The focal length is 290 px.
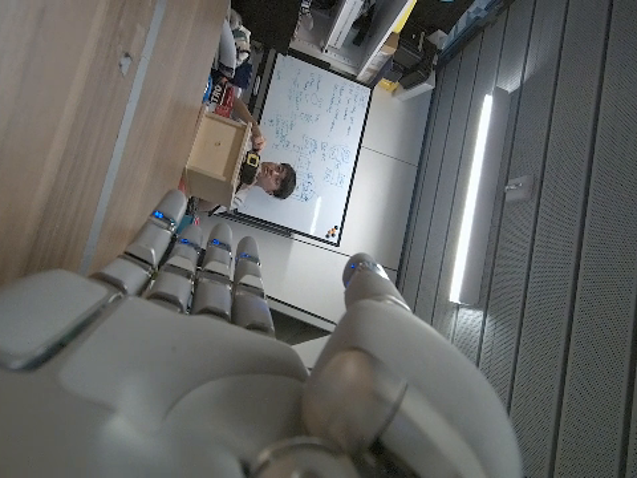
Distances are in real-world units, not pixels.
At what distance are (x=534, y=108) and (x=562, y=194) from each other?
1.761 ft

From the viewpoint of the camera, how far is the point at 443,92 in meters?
2.638

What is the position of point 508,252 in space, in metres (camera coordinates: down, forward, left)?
(0.071, 1.746, -0.987)

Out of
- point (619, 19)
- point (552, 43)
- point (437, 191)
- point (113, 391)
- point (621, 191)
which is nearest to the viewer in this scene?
point (113, 391)

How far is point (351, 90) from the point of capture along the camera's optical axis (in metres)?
2.282

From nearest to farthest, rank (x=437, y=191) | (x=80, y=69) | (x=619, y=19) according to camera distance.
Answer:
(x=80, y=69) → (x=619, y=19) → (x=437, y=191)

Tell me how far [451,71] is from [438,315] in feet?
5.964

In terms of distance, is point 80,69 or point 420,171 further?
point 420,171

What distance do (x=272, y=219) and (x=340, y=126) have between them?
2.695 ft

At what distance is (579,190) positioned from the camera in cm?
151.2

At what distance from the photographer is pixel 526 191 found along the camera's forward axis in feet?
5.682

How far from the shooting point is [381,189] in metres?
2.522

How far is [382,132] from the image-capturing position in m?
2.558

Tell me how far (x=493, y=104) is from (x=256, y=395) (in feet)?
7.531

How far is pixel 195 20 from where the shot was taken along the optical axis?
0.367 m

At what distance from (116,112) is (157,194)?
0.571 ft

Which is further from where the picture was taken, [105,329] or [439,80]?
[439,80]

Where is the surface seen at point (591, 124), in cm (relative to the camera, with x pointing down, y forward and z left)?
(-46.9, 153.5, -118.7)

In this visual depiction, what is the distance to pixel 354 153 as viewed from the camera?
2.256 m

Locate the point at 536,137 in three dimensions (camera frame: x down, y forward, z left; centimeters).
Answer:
(-49.3, 177.3, -112.5)

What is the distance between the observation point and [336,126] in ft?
7.285

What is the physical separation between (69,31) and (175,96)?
22.6cm

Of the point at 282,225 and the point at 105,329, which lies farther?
the point at 282,225
